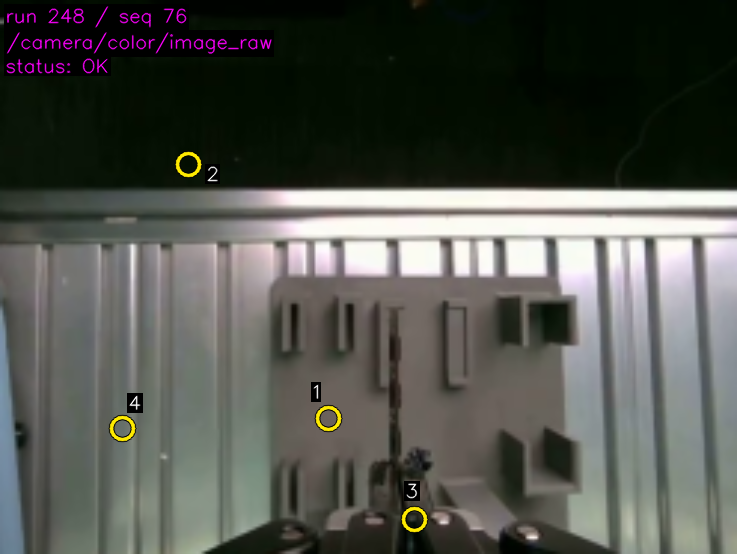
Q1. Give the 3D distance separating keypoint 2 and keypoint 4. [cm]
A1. 91.5 centimetres.

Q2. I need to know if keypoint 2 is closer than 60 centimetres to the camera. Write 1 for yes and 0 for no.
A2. 0

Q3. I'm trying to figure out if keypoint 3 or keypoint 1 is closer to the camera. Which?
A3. Keypoint 3.

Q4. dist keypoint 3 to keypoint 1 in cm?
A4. 23.3 centimetres.

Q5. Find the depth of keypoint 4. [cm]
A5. 33.5 centimetres.

